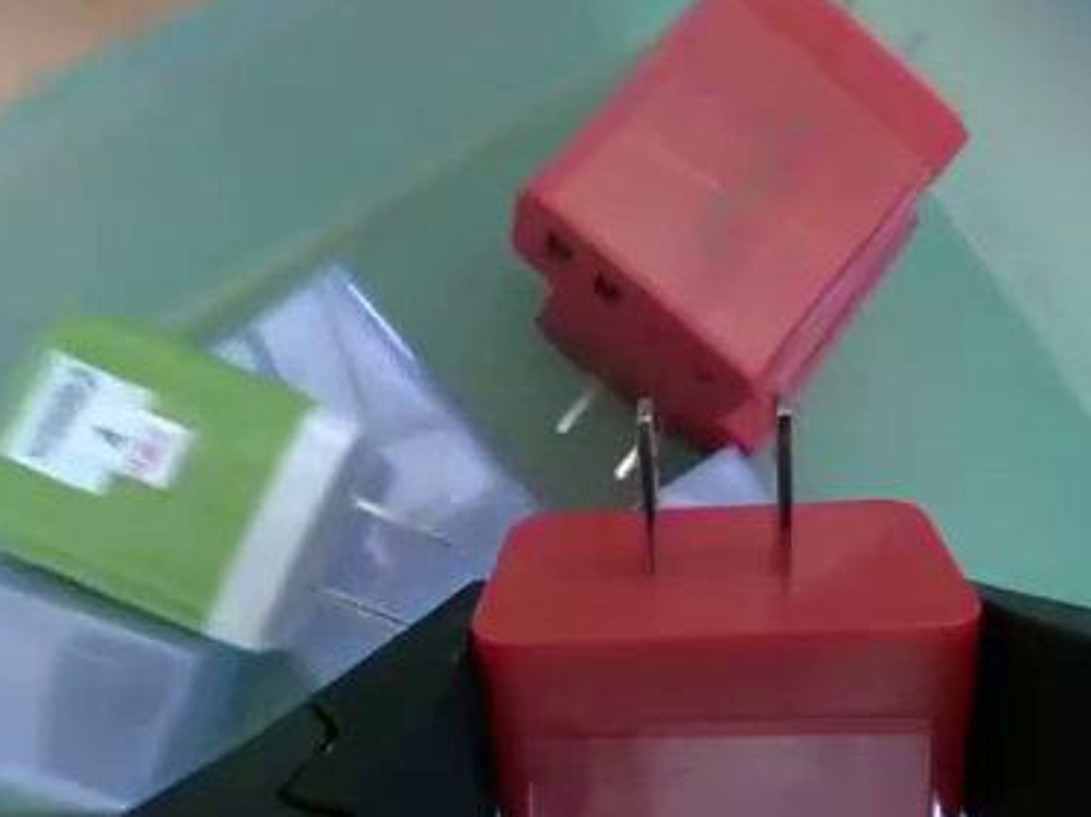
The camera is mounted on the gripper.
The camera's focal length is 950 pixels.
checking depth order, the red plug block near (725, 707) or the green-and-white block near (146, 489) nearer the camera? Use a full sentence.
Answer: Of the red plug block near (725, 707) and the green-and-white block near (146, 489), the shallower in depth is the red plug block.
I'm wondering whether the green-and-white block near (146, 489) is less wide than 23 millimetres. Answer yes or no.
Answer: No
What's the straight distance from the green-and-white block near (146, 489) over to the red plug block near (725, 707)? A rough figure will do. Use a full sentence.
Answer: The segment joining the green-and-white block near (146, 489) and the red plug block near (725, 707) has a length of 74 millimetres.
